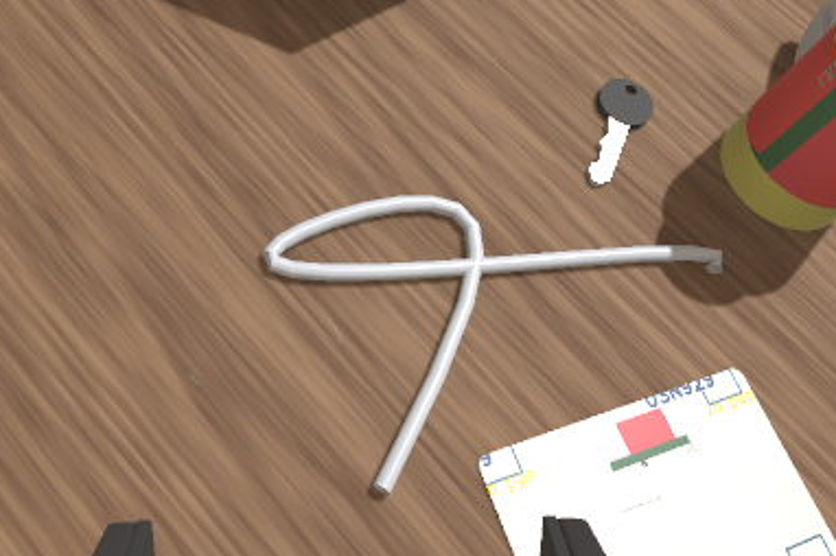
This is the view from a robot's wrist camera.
Prompt: Distance of the spot at pixel (132,174) from the gripper fingertips? (in metres) A rough figure will do.
Response: 0.13 meters

Prompt: How far past the fingertips, in the pointing direction, is the key? (in metres) A rough figure will do.
Response: 0.15 meters

Prompt: The card closer than 0.06 meters to the fingertips?
Response: no

Prompt: Exercise: find the lateral displacement from the fingertips to the key. (in metres) A rough figure will do.
Response: 0.09 meters to the right

Prompt: In the wrist camera's image, what's the vertical gap between the key and the gripper's pointing direction? (in metres) A rough figure will do.
Response: 0.04 meters up

